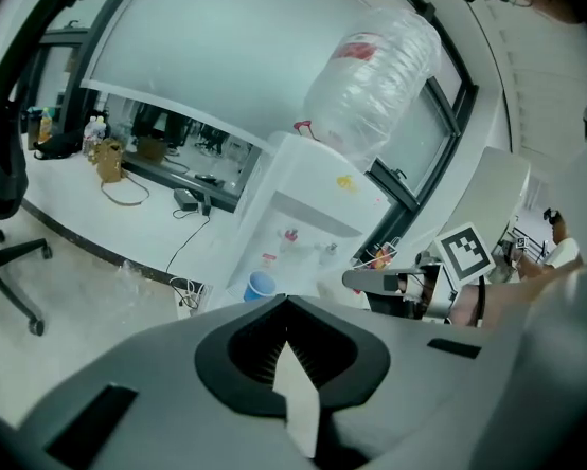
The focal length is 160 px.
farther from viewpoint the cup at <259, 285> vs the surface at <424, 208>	The surface at <424, 208>.
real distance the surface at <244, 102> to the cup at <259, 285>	839 mm.
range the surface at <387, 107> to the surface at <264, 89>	672 mm.
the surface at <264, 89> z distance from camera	606 mm.
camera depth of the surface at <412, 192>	1216 mm.
